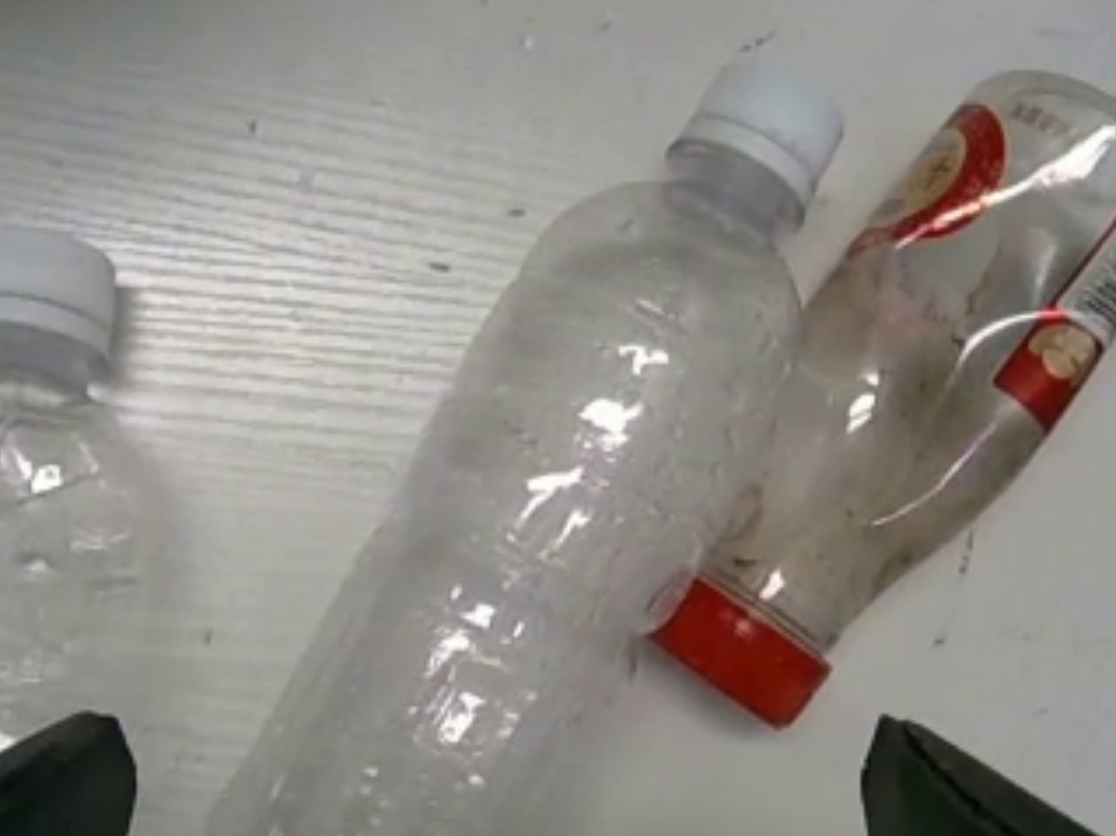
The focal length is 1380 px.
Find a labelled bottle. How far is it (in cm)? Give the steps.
Pixel: (386, 827)
Endpoints: (408, 472), (662, 613)
Span in the image = sqrt((662 - 408)**2 + (613 - 472)**2) = 291 px
Real span ~ 5.9 cm
Depth = focal length * real span / span in the image = 1380 * 5.9 / 291 = 28.0 cm
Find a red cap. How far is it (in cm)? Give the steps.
Pixel: (718, 634)
Endpoints: (680, 606), (808, 697)
Span in the image = sqrt((808 - 680)**2 + (697 - 606)**2) = 157 px
Real span ~ 3.4 cm
Depth = focal length * real span / span in the image = 1380 * 3.4 / 157 = 29.9 cm
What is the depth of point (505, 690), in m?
0.268
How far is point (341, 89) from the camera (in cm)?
30.6
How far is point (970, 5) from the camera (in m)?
0.328
